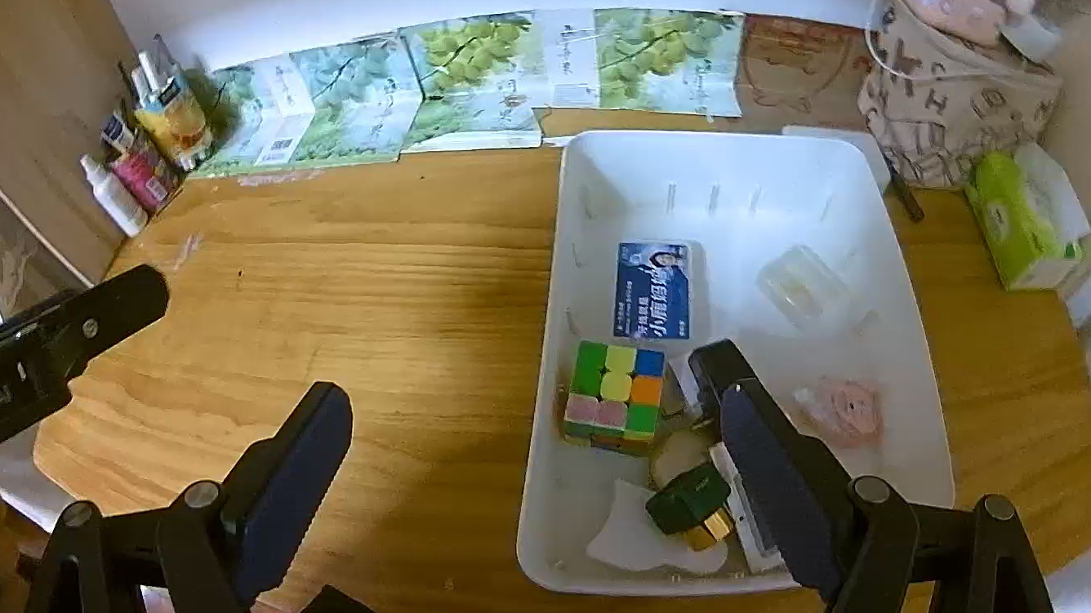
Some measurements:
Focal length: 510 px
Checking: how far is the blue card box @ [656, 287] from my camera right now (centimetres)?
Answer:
It's about 35.1 centimetres away.
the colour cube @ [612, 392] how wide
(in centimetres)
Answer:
I'd estimate 5.3 centimetres.
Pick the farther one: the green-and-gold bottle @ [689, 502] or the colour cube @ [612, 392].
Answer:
The colour cube lies farther out.
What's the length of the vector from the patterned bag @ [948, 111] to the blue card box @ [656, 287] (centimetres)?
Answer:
They're about 32.7 centimetres apart.
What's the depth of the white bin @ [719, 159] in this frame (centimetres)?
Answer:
Maybe 37.9 centimetres.
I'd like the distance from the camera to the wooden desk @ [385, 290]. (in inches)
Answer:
The camera is 16.6 inches from the wooden desk @ [385, 290].
